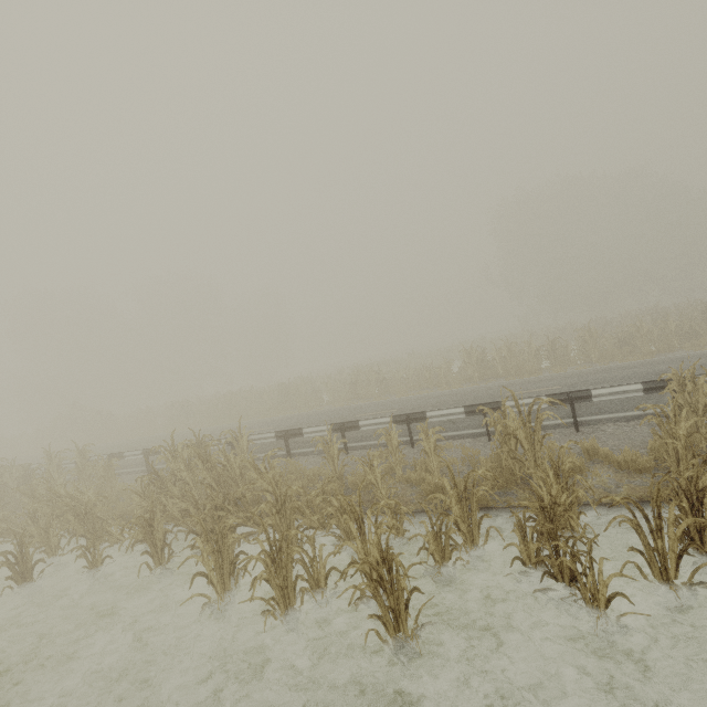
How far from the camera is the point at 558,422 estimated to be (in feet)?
29.6

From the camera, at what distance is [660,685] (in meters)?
3.51

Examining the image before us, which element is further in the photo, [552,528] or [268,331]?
[268,331]

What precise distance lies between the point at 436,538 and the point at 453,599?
37.9 inches

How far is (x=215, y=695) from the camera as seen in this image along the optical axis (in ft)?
14.5

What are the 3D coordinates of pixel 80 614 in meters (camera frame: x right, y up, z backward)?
(-5.22, -4.99, -6.75)

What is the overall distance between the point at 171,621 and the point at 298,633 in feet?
8.71

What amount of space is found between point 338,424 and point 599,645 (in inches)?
302

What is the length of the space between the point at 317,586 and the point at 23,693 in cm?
452

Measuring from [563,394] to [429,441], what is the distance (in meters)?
3.90

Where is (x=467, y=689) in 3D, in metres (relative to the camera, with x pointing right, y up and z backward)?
(1.25, -3.67, -3.85)

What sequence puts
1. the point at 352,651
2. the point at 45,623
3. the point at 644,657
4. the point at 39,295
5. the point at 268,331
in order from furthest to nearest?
the point at 268,331 → the point at 39,295 → the point at 45,623 → the point at 352,651 → the point at 644,657

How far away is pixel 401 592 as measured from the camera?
3922 mm

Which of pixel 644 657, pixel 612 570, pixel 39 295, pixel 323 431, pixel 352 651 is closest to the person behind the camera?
pixel 644 657

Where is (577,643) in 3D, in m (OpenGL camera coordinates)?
(2.60, -3.37, -4.11)

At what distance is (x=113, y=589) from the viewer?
7395 mm

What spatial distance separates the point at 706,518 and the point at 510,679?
2.99m

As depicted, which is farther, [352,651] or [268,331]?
[268,331]

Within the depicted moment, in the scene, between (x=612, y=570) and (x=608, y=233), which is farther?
(x=608, y=233)
